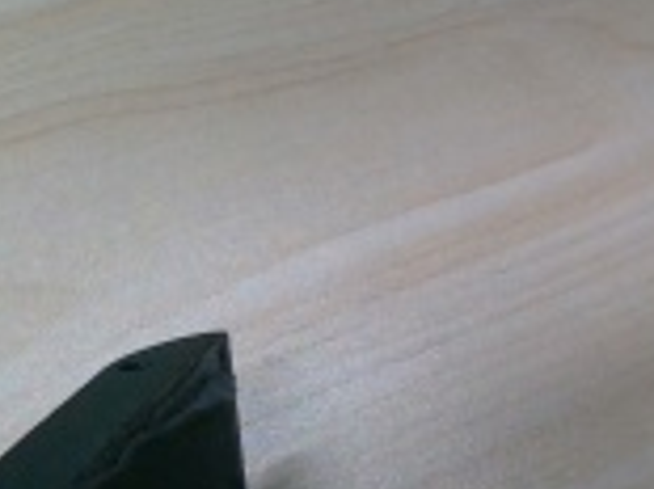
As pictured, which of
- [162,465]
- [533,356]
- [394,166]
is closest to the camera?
[162,465]

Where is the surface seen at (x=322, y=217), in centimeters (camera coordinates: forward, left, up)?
(12.7, 0.0, 0.3)

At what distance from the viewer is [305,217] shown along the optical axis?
12.7cm

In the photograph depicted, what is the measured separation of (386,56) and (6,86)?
0.183 feet

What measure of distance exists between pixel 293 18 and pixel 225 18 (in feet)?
0.034

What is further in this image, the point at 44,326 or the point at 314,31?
the point at 314,31

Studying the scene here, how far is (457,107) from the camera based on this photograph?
0.134 metres

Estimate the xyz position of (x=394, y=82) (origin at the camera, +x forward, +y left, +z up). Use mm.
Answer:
(139, -10, 24)

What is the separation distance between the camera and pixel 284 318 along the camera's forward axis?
119 millimetres

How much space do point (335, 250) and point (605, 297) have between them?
0.117 feet

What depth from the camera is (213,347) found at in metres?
0.091

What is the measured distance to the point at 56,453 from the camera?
72 millimetres

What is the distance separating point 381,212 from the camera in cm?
12.6

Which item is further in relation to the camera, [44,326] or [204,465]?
[44,326]

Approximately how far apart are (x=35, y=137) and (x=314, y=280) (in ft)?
0.159

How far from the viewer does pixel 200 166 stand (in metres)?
0.135

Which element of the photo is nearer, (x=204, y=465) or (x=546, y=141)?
(x=204, y=465)

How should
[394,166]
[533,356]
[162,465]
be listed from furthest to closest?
[394,166] > [533,356] > [162,465]

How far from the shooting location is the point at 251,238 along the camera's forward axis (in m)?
0.127

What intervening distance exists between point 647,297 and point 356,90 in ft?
0.175

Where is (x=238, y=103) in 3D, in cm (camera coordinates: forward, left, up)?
(14.1, 1.2, 2.0)

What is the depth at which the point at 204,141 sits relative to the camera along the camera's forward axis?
0.138 metres
